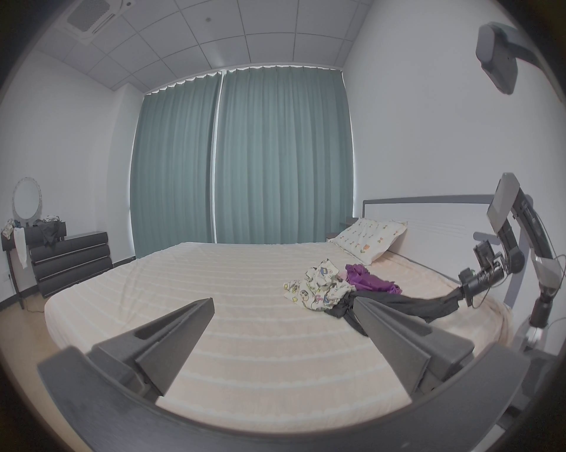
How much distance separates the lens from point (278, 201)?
6.084 feet

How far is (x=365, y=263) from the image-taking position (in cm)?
92.1

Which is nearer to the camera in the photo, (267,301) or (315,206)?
(267,301)

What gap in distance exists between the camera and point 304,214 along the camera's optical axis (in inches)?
74.06

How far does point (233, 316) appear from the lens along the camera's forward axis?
0.472 meters

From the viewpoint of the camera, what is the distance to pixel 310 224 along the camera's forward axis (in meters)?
1.898

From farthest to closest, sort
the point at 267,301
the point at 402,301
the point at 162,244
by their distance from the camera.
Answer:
the point at 162,244
the point at 267,301
the point at 402,301

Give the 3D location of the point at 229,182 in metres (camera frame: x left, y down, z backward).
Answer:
(0.659, -0.541, -1.818)

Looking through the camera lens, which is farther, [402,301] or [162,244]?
[162,244]

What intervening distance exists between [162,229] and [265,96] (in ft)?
7.738

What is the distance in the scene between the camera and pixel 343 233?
4.862ft

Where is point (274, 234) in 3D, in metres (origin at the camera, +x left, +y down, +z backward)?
(0.095, 0.104, -1.900)

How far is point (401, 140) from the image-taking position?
89.8cm

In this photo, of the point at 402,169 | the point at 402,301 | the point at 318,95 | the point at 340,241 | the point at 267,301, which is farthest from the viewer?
the point at 318,95

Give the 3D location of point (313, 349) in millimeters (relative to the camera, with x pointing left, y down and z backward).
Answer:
(-85, 335, -341)

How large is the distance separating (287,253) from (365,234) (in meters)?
0.665

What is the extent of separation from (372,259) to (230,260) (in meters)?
0.976

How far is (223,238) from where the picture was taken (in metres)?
1.900

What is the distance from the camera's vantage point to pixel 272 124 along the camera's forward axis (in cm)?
173.2

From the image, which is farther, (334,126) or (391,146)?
(334,126)

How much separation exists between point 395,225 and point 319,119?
5.336 feet

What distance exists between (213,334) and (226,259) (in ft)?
2.326

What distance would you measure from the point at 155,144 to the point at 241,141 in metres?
1.411
